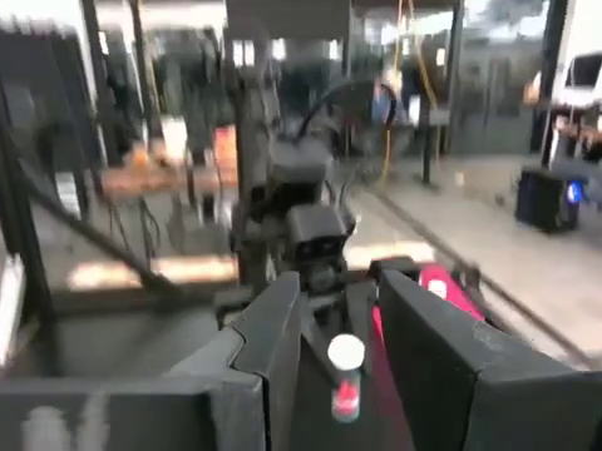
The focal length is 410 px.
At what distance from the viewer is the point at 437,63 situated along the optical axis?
14.543ft

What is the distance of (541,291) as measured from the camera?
237.5 centimetres

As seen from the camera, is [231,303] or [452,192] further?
[452,192]

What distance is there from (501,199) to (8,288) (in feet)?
14.043

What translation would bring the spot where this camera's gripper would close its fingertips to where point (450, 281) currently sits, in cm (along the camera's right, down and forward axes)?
(22.3, 7.0, 52.8)

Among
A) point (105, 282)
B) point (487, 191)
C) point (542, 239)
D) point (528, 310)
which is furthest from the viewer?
point (487, 191)

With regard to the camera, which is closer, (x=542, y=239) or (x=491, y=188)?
(x=542, y=239)

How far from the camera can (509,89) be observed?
453.6 cm

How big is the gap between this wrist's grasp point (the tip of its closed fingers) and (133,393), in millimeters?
79

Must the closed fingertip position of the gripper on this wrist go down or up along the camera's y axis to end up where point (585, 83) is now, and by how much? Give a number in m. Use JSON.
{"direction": "up", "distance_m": 1.260}

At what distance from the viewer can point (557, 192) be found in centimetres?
312.5

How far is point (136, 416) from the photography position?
0.034 metres

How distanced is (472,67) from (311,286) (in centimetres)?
489.9

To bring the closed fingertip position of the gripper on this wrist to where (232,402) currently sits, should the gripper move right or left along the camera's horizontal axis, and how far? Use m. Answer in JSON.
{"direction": "left", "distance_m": 0.020}

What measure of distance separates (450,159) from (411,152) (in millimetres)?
466

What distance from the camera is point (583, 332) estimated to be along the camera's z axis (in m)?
1.973

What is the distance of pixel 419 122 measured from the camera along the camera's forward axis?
449.7 cm

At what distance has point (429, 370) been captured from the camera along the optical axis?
7.3 cm

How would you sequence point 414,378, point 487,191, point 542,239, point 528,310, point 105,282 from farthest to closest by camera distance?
point 487,191 → point 542,239 → point 528,310 → point 105,282 → point 414,378

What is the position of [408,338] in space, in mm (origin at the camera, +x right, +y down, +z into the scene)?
(22, 23, 83)

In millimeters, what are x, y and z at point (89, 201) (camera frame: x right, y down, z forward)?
(-922, -107, 1795)

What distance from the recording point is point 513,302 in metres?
2.255

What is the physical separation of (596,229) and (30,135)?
388.5 centimetres

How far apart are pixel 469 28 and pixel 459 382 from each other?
5140 mm

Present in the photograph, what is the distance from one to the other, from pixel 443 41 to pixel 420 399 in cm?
498.3

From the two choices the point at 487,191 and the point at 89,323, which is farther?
the point at 487,191

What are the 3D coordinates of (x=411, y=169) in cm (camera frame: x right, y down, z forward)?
(139.7, -70.2, 509.3)
